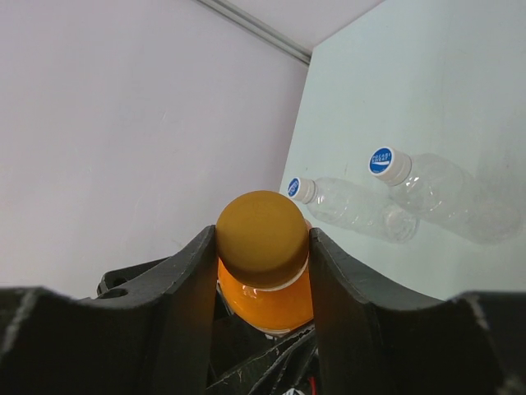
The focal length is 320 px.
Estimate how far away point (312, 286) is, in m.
0.135
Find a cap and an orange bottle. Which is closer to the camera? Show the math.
Cap: pixel (389, 164), depth ~ 27.8 cm
Orange bottle: pixel (261, 230), depth ~ 13.3 cm
Comparison: 13.3 < 27.8
Closer to the camera: orange bottle
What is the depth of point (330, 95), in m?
0.772
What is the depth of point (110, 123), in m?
0.715
